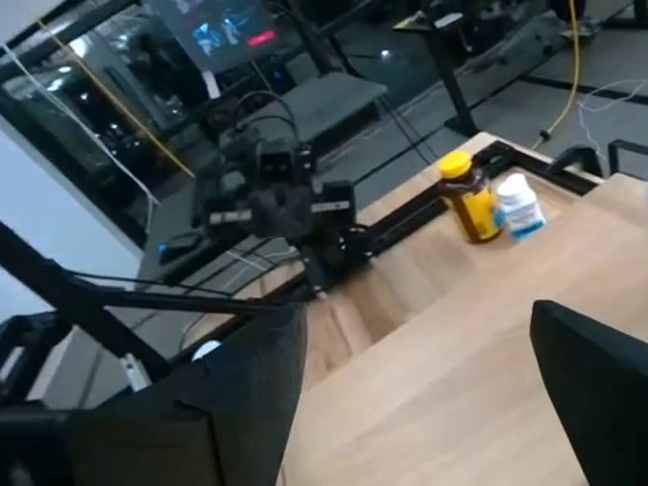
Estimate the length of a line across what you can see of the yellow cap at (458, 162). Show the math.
True size ≈ 4.8 cm
Opposite edges: (440, 172), (470, 157)
Size in pixels = √((470 - 440)² + (172 - 157)²) = 34 px
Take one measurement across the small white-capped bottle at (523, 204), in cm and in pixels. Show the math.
True size ≈ 5.1 cm
Opposite edges: (502, 213), (537, 199)
Size in pixels = √((537 - 502)² + (213 - 199)²) = 38 px
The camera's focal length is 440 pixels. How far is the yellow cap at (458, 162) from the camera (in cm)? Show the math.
Depth = focal length × true size / size in pixels = 440 × 4.8 / 34 = 62.1 cm
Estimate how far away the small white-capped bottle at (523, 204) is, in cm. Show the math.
Depth = focal length × true size / size in pixels = 440 × 5.1 / 38 = 59.1 cm
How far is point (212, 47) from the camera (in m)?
1.147
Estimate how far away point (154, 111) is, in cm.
352.6
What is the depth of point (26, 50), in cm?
311.4
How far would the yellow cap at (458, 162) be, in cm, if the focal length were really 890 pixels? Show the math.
Depth = focal length × true size / size in pixels = 890 × 4.8 / 34 = 125.6 cm
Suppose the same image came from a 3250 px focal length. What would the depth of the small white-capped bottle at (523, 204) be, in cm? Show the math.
Depth = focal length × true size / size in pixels = 3250 × 5.1 / 38 = 436.2 cm
